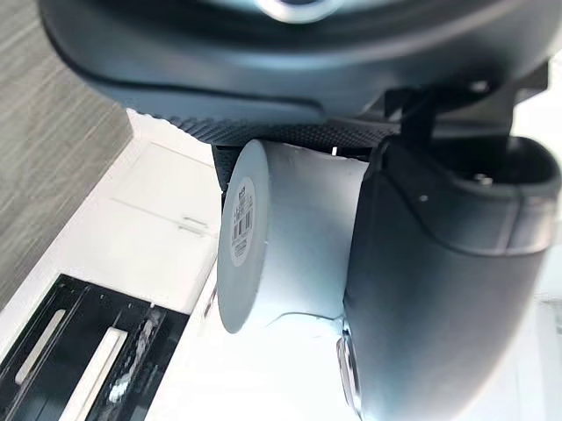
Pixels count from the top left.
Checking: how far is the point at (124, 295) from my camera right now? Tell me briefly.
Approximately 124.4cm.
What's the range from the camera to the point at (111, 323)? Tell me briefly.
Estimated at 119.2cm.
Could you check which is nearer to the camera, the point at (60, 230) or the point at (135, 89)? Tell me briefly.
The point at (135, 89), I think.
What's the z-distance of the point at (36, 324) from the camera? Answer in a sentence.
Its depth is about 111.7cm.
